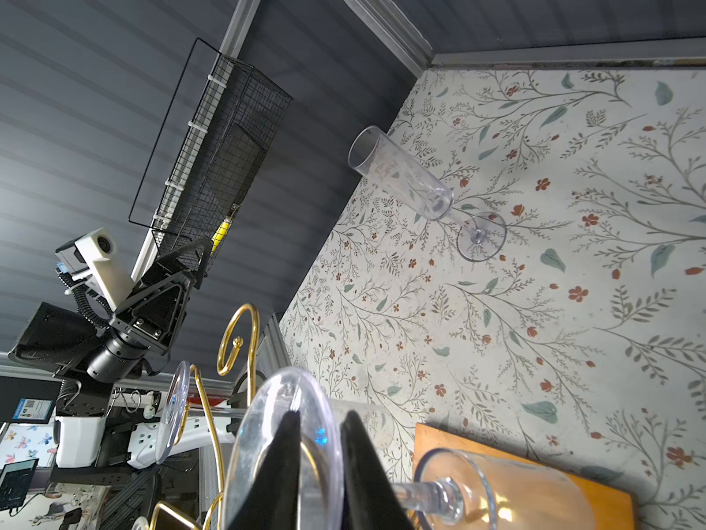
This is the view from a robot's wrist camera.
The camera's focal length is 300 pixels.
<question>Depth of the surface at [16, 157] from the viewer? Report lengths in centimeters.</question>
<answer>The surface at [16, 157] appears at a camera distance of 46.8cm.</answer>
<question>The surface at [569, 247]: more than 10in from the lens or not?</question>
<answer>Yes</answer>
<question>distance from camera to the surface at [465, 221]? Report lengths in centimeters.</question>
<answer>The surface at [465, 221] is at a depth of 48.6cm.</answer>
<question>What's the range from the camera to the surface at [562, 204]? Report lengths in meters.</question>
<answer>The range from the camera to the surface at [562, 204] is 0.392m.</answer>
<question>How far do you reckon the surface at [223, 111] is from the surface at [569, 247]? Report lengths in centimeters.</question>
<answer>The surface at [223, 111] and the surface at [569, 247] sit about 61.1cm from each other.</answer>
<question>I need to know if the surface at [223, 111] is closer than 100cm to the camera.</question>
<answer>Yes</answer>
